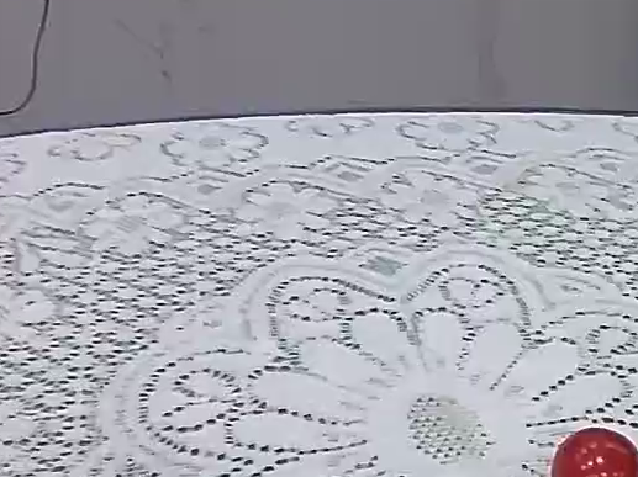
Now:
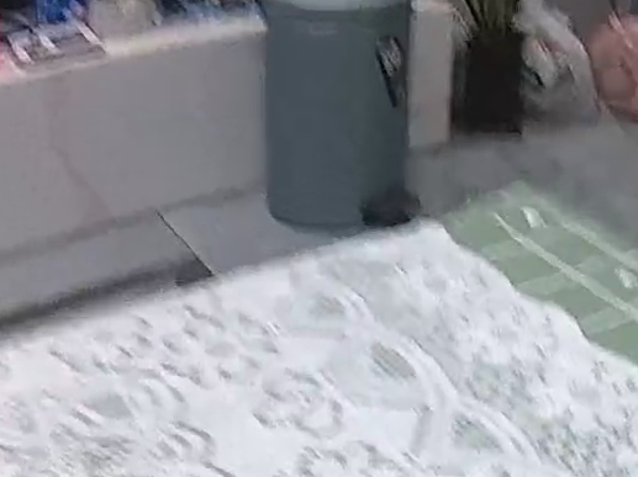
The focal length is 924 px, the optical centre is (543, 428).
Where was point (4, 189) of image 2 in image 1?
[413, 47]
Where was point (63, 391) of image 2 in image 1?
[632, 154]
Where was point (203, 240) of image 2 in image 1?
hidden
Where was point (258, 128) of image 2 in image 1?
out of view
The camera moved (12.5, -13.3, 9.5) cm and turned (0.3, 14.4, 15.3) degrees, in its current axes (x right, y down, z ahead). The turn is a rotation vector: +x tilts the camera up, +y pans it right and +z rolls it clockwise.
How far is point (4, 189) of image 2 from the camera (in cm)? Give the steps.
Same point in image 1: (413, 47)
Lens distortion: too large to triangulate
Depth ≈ 127.4 cm
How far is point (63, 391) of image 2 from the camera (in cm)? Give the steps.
Same point in image 1: (632, 154)
Lens distortion: too large to triangulate
Depth ≈ 43.3 cm
